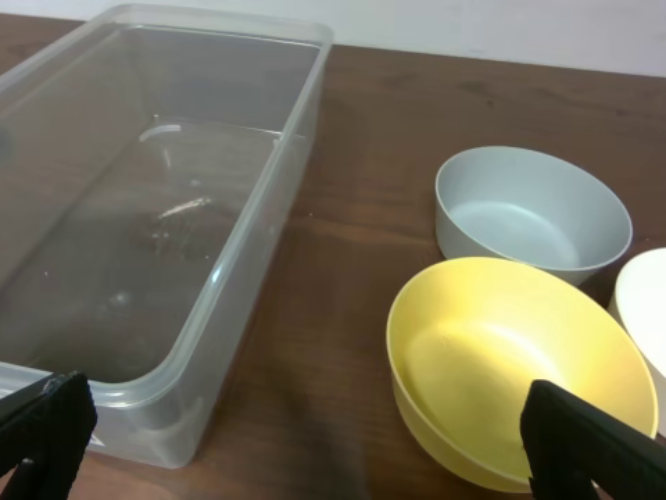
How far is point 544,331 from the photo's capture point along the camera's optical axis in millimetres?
259

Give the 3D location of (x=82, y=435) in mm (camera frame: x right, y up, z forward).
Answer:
(-52, -39, 90)

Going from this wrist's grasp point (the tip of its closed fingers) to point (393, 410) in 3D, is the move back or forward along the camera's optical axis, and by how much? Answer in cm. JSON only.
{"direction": "forward", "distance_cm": 14.5}

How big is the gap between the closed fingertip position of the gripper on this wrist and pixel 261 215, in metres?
0.13

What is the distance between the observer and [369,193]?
36.4cm

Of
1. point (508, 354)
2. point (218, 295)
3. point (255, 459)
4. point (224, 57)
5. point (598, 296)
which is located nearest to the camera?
point (218, 295)

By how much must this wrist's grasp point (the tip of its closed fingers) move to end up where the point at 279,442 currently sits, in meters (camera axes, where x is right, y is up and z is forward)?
(-0.020, -0.061, 0.128)

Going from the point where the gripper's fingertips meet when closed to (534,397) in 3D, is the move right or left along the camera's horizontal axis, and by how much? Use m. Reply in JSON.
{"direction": "right", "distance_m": 0.048}

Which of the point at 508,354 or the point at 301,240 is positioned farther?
the point at 301,240

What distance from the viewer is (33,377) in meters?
0.13

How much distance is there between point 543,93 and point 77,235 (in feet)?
1.59

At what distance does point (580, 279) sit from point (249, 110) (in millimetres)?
290

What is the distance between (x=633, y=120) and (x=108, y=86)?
501 mm

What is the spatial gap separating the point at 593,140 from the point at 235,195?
34.2 cm

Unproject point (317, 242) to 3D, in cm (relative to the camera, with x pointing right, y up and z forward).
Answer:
(-1.2, 0.5, 32.2)

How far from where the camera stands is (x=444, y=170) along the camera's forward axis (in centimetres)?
31.8

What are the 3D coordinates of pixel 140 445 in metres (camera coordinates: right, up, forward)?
(-0.077, -0.078, 0.175)

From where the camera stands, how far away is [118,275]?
0.938 ft

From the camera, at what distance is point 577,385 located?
24.3cm

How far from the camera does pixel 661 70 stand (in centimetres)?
55.0

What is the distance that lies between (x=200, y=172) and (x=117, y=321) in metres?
0.15

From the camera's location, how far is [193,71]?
379 mm

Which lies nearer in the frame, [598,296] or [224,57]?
[598,296]

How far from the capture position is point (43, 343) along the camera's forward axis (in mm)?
248

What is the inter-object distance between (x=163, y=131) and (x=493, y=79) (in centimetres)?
36.9

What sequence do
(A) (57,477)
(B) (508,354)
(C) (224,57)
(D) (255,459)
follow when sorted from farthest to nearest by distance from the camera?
(C) (224,57), (B) (508,354), (D) (255,459), (A) (57,477)

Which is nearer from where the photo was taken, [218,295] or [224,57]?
[218,295]
